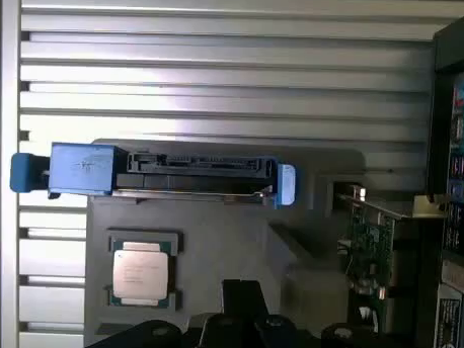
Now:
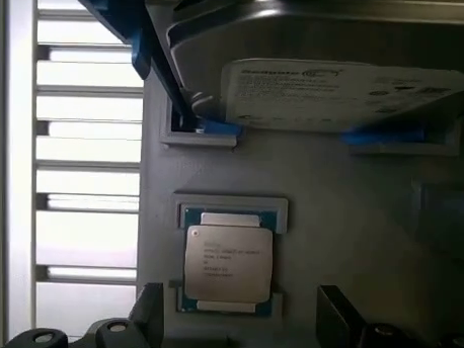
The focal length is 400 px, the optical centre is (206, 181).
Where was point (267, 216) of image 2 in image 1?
[165, 245]
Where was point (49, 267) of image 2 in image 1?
[28, 276]
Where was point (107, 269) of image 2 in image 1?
[66, 277]
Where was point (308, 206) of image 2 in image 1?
[194, 237]
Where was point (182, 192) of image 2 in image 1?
[112, 229]
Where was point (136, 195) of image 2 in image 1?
[84, 229]
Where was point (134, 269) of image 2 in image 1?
[84, 277]
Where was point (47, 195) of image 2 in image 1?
[27, 228]
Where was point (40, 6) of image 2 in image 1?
[21, 106]
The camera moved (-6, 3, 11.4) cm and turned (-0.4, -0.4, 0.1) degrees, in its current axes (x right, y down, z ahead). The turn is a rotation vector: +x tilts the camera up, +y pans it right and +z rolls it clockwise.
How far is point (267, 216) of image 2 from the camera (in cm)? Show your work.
Match in image 1: (165, 245)
Lens distortion: small
Without the rotation = (165, 245) rotated by (0.4, 0.4, -0.1) degrees = (168, 242)
Parallax in x = 168 − 267 = -99 px
Pixels from centre = 168 − 206 = -38 px
Depth = (focal length × move right − pixels from centre × move ahead) / parallax = (400 × (-6) − (-38) × 11.4) / (-99) = (-2400 − (-433.2)) / (-99) = -1966.8 / (-99) = 19.9 cm
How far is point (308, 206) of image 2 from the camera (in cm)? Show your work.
Match in image 1: (194, 237)
Lens distortion: small
Without the rotation = (194, 237) rotated by (0.4, 0.4, -0.1) degrees = (197, 234)
Parallax in x = 197 − 308 = -111 px
Pixels from centre = 197 − 206 = -9 px
Depth = (focal length × move right − pixels from centre × move ahead) / parallax = (400 × (-6) − (-9) × 11.4) / (-111) = (-2400 − (-102.6)) / (-111) = -2297.4 / (-111) = 20.7 cm
